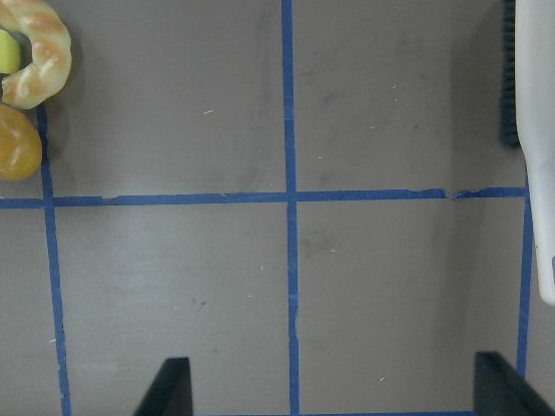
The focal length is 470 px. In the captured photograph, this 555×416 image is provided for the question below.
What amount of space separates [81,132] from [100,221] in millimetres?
89

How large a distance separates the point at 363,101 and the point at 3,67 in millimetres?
336

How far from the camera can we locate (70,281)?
1.586 feet

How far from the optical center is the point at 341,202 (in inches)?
18.09

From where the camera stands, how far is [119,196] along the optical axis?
1.536ft

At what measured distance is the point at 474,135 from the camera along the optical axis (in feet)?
1.456

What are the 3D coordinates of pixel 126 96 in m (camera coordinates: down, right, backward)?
(-0.108, -0.146, -0.453)

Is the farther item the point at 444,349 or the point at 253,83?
the point at 444,349

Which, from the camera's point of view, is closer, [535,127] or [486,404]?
[486,404]

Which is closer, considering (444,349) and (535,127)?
(535,127)

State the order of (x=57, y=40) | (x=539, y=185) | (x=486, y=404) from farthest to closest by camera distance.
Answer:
(x=57, y=40), (x=539, y=185), (x=486, y=404)

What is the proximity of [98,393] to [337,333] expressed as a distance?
0.260m

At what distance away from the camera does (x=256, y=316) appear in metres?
0.481

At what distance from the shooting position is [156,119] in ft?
1.492

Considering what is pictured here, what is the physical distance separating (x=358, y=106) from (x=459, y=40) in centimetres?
11.3

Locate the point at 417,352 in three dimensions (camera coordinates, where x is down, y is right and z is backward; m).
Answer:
(0.149, 0.145, -0.480)

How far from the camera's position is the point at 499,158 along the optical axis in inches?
17.57

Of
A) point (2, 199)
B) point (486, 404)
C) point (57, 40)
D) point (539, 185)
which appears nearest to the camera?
point (486, 404)

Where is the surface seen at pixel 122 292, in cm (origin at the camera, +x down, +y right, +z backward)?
(8.6, -15.8, -48.3)

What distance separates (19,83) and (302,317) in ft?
1.144

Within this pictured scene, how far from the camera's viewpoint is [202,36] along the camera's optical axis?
440 millimetres

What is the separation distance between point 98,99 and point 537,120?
404 mm

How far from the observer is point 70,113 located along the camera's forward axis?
459 mm
